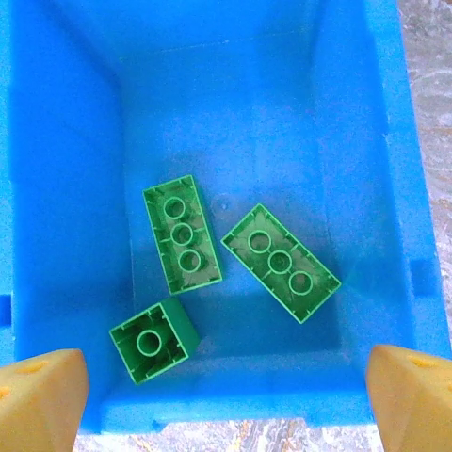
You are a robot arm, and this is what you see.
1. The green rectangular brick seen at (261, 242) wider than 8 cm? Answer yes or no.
No
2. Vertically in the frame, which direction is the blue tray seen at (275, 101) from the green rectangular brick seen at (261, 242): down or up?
Up
